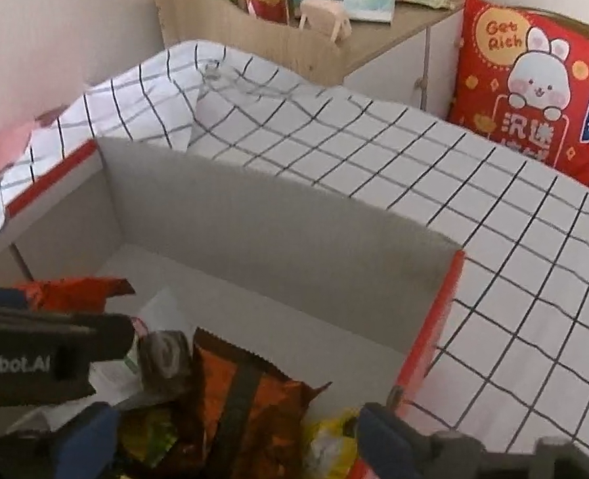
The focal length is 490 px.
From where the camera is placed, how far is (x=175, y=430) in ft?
0.837

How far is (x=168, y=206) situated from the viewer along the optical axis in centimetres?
35.4

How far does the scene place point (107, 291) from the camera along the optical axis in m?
0.276

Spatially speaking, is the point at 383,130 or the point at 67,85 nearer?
the point at 383,130

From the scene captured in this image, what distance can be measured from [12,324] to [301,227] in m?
0.212

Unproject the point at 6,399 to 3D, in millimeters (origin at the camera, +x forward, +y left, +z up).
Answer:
(105, 74, -40)

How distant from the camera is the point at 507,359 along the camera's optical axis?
1.036 feet

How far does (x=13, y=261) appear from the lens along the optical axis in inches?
11.92

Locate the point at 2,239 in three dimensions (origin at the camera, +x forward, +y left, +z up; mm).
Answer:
(287, 195, 5)

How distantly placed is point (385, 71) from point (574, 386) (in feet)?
1.760

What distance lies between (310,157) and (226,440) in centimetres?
32.8

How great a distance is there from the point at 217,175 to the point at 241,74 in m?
0.348

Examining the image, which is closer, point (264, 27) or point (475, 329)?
point (475, 329)

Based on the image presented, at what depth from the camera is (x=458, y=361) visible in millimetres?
317

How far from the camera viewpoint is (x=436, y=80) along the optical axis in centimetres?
88.2

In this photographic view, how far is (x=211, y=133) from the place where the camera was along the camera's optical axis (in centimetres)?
53.5

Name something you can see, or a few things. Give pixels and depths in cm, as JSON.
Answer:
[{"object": "yellow packet", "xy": [326, 451], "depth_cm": 23.4}, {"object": "orange-brown packet", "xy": [250, 414], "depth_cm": 24.1}, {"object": "small brown sweet", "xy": [166, 352], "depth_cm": 25.5}]

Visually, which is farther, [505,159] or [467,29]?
[467,29]
